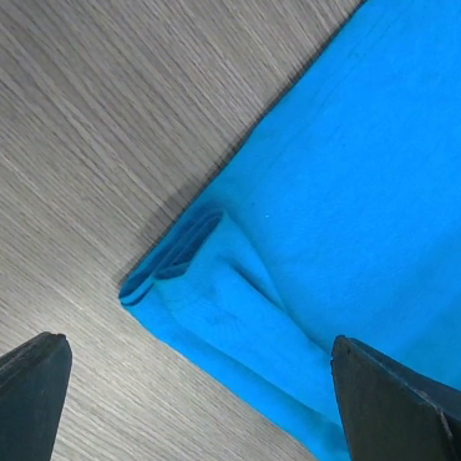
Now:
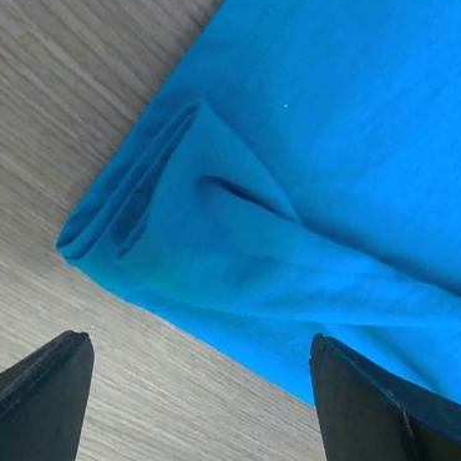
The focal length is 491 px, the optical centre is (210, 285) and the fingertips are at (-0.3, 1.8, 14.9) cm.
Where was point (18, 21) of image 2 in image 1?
[114, 160]
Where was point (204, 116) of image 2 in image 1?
[226, 219]
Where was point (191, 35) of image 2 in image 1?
[213, 172]
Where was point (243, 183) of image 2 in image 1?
[243, 263]
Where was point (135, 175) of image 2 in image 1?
[173, 253]
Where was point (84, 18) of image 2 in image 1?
[152, 160]
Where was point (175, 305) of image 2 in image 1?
[190, 342]
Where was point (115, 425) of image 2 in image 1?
[136, 436]
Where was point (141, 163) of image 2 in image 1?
[177, 246]
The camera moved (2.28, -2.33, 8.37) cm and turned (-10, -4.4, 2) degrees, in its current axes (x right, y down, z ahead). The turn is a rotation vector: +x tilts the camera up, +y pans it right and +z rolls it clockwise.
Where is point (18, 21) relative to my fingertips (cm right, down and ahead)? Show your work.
Match in image 1: (114, 160)
Lens distortion: small
Corrected for the turn = (114, 160) rotated by (10, 4.4, -2) degrees = (142, 69)
Parallax in x = 142 - 18 = 124 px
Pixels from centre = 142 - 210 = -68 px
Depth = (focal length * move right - pixels from centre * move ahead) / parallax = (491 * 2.28 - (-68) * 8.37) / 124 = (1119.48 - (-569.16)) / 124 = 1688.64 / 124 = 13.6 cm
Right of the camera = (x - centre x) * depth / focal length = (18 - 210) * 13.6 / 491 = -5.3 cm
Down from the camera = (y - centre y) * depth / focal length = (21 - 285) * 13.6 / 491 = -7.3 cm
From the fingertips = (right, down, depth) - fingertips = (-5.3, -7.3, 13.6) - (-0.3, 1.8, 14.9) = (-5.0, -9.1, -1.3) cm
Between the fingers? no
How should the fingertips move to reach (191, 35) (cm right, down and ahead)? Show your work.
Match in image 1: (213, 172)
Lens distortion: small
Corrected for the turn = (213, 172) rotated by (10, 4.4, -2) degrees = (246, 76)
Parallax in x = 246 - 191 = 55 px
Pixels from centre = 246 - 210 = 36 px
Depth = (focal length * move right - pixels from centre * move ahead) / parallax = (491 * 2.28 - 36 * 8.37) / 55 = (1119.48 - 301.32) / 55 = 818.16 / 55 = 14.9 cm
Right of the camera = (x - centre x) * depth / focal length = (191 - 210) * 14.9 / 491 = -0.6 cm
Down from the camera = (y - centre y) * depth / focal length = (35 - 285) * 14.9 / 491 = -7.6 cm
From the fingertips = (right, down, depth) - fingertips = (-0.6, -7.6, 14.9) - (-0.3, 1.8, 14.9) = (-0.3, -9.4, 0.0) cm
Between the fingers? no
